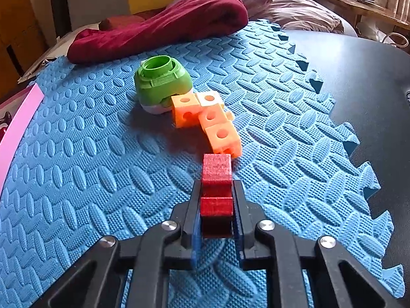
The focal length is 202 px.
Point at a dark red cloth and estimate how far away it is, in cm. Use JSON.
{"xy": [162, 32], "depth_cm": 26.6}
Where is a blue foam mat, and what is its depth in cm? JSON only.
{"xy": [89, 166], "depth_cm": 15.0}
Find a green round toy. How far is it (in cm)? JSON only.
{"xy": [162, 83], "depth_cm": 16.0}
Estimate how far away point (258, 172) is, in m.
0.139
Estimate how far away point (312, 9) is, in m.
0.417
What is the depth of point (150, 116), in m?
0.185
